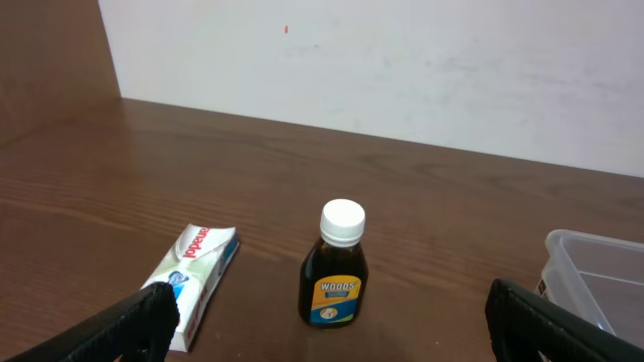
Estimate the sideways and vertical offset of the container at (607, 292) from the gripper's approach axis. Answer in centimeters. 22.2 centimetres to the right / 11.7 centimetres down
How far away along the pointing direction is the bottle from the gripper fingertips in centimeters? 10.9 centimetres
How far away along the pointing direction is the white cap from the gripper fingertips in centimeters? 11.9 centimetres
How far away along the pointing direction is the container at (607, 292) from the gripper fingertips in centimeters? 12.0 centimetres
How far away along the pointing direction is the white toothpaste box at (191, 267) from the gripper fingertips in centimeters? 13.9 centimetres
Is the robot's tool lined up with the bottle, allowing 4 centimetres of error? no
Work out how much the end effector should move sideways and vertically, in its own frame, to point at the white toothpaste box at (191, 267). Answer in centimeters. 11.0 centimetres to the left / 11.0 centimetres down
